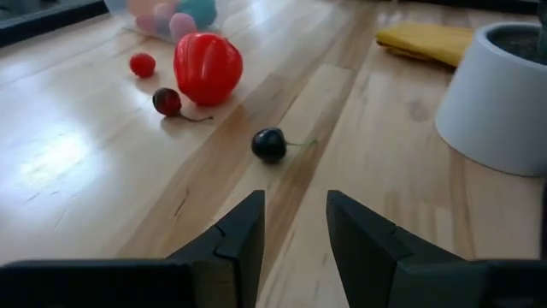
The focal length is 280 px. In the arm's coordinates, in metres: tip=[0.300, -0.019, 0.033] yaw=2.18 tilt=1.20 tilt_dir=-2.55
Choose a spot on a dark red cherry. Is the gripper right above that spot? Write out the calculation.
Dark red cherry: pixel (167, 101)
Where the gripper would land: (292, 266)
Error right in the picture ~ -0.097 m
Error up in the picture ~ 0.130 m
Picture right, in the arm's axes = (cos(yaw), sin(yaw)) = (cos(2.18), sin(2.18)) = (-0.572, 0.820)
Picture up, in the arm's axes = (-sin(yaw), cos(yaw)) = (-0.820, -0.572)
Move = error right * picture right + error up * picture up = -0.097 * (-0.572, 0.820) + 0.130 * (-0.820, -0.572) = (-0.051, -0.154) m
Target = tip + move = (0.300, -0.019) + (-0.051, -0.154) = (0.249, -0.173) m
Distance to move = sqrt((-0.051)**2 + (-0.154)**2) = 0.162 m
Lined up (within 0.02 m)? 0.162 >= 0.02, so no
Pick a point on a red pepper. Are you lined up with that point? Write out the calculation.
Red pepper: pixel (208, 66)
Where the gripper would land: (292, 266)
Error right in the picture ~ -0.064 m
Error up in the picture ~ 0.146 m
Picture right, in the arm's axes = (cos(yaw), sin(yaw)) = (cos(2.18), sin(2.18)) = (-0.572, 0.820)
Picture up, in the arm's axes = (-sin(yaw), cos(yaw)) = (-0.820, -0.572)
Move = error right * picture right + error up * picture up = -0.064 * (-0.572, 0.820) + 0.146 * (-0.820, -0.572) = (-0.083, -0.136) m
Target = tip + move = (0.300, -0.019) + (-0.083, -0.136) = (0.217, -0.155) m
Distance to move = sqrt((-0.083)**2 + (-0.136)**2) = 0.159 m
Lined up (within 0.02 m)? 0.159 >= 0.02, so no
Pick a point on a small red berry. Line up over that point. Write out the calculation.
Small red berry: pixel (143, 63)
Where the gripper would land: (292, 266)
Error right in the picture ~ -0.141 m
Error up in the picture ~ 0.200 m
Picture right, in the arm's axes = (cos(yaw), sin(yaw)) = (cos(2.18), sin(2.18)) = (-0.572, 0.820)
Picture up, in the arm's axes = (-sin(yaw), cos(yaw)) = (-0.820, -0.572)
Move = error right * picture right + error up * picture up = -0.141 * (-0.572, 0.820) + 0.200 * (-0.820, -0.572) = (-0.083, -0.230) m
Target = tip + move = (0.300, -0.019) + (-0.083, -0.230) = (0.217, -0.249) m
Distance to move = sqrt((-0.083)**2 + (-0.230)**2) = 0.245 m
Lined up before the move (within 0.02 m)? 0.245 >= 0.02, so no
